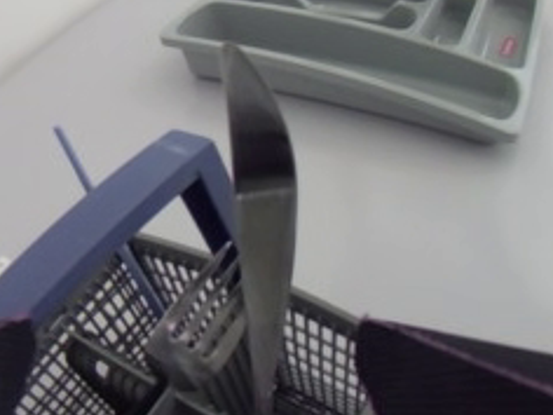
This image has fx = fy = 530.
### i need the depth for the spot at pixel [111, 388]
Looks like 0.241 metres.

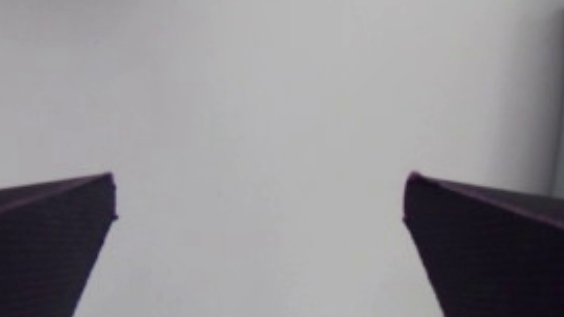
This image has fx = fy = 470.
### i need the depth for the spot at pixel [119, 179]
Looks like 0.213 metres.

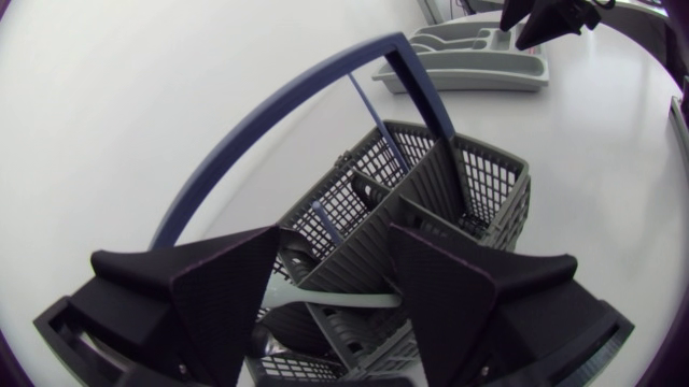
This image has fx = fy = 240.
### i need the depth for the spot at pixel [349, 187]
Looks like 0.250 metres.

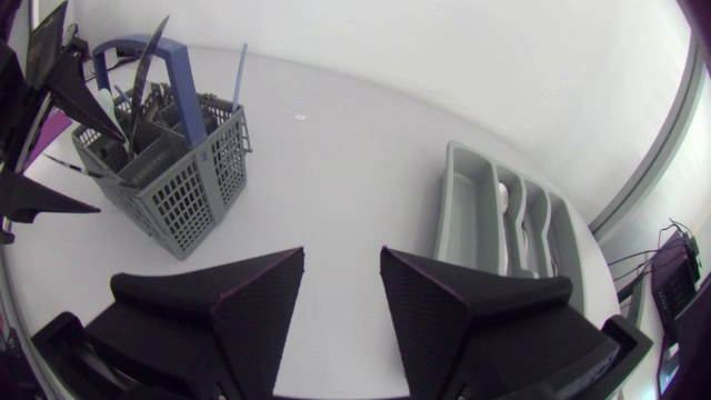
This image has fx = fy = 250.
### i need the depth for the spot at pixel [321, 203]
Looks like 0.328 metres.

